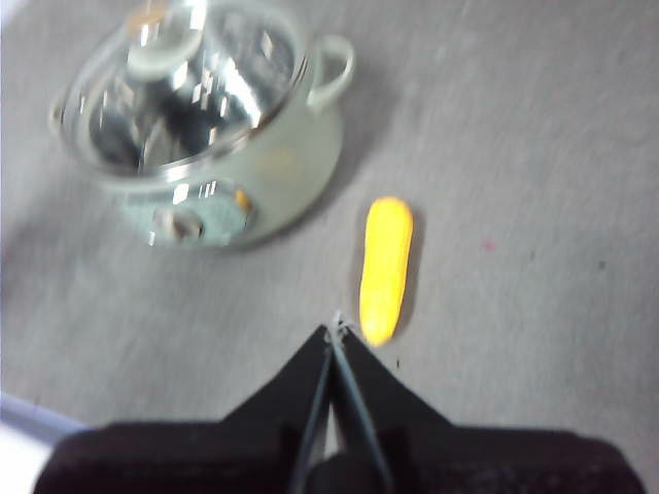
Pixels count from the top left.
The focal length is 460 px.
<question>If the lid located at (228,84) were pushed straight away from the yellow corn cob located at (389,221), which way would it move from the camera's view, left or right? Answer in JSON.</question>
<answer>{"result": "left"}</answer>
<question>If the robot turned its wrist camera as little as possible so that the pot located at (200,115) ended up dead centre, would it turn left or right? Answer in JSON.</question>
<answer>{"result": "left"}</answer>
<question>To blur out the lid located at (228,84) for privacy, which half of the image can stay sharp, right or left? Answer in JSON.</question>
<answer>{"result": "right"}</answer>
